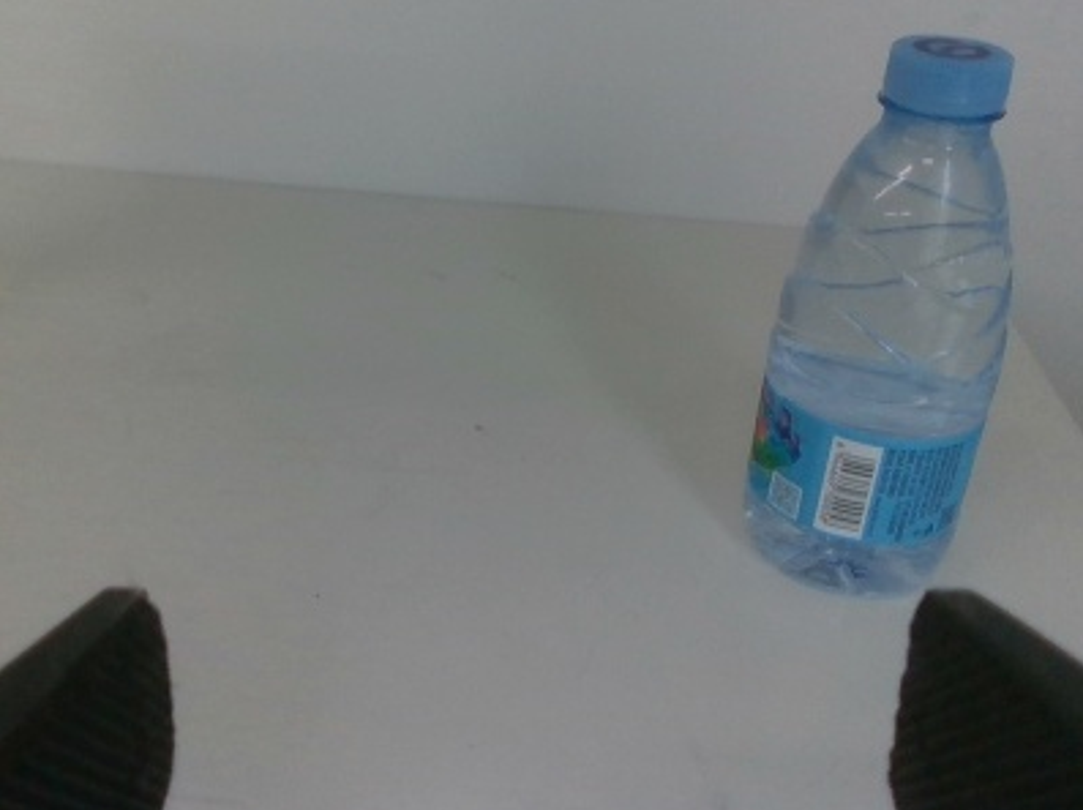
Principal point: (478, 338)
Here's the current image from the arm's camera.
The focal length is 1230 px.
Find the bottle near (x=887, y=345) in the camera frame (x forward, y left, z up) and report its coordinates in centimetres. [34.9, -11.6, -0.2]
